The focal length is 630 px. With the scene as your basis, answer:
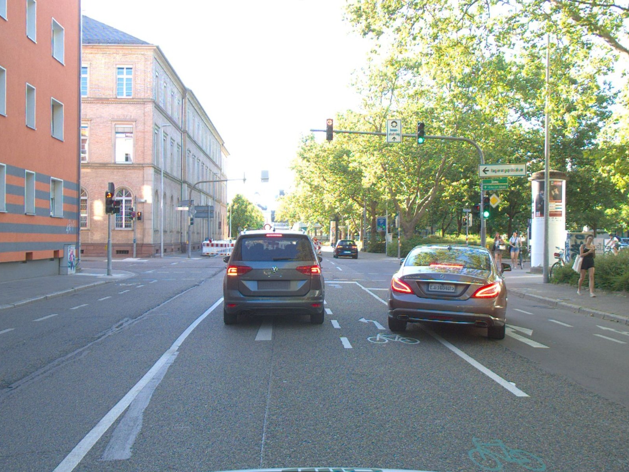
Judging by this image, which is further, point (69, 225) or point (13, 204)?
point (69, 225)

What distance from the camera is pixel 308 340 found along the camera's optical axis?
31.1 ft

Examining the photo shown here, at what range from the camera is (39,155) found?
2149 centimetres

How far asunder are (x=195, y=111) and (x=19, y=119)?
41.9 m

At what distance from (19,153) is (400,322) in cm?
1478

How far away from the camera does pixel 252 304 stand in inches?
413

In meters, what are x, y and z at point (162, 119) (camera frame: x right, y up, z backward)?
(-11.12, 8.15, -46.32)

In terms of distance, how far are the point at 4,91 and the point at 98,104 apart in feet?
80.0

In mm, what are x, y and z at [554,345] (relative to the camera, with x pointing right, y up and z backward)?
(3573, -1560, -9553)

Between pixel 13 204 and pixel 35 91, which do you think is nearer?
pixel 13 204

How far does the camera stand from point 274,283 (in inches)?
417

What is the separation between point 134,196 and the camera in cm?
4254

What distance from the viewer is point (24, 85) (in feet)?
66.0

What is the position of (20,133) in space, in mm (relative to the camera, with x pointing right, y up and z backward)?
(-9313, 3110, -19888)

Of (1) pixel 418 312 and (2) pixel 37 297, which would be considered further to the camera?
(2) pixel 37 297

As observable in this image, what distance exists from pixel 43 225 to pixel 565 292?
17.0 metres

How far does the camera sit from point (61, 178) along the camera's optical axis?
23.6m

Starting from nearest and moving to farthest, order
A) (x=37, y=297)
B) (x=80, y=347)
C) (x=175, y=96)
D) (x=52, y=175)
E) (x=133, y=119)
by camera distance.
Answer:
1. (x=80, y=347)
2. (x=37, y=297)
3. (x=52, y=175)
4. (x=133, y=119)
5. (x=175, y=96)

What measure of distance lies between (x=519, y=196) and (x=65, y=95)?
3909 centimetres

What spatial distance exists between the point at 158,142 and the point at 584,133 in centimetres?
3028

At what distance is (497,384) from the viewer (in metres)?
6.87

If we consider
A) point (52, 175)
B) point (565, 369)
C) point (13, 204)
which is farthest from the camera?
point (52, 175)

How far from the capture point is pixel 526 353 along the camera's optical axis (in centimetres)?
878
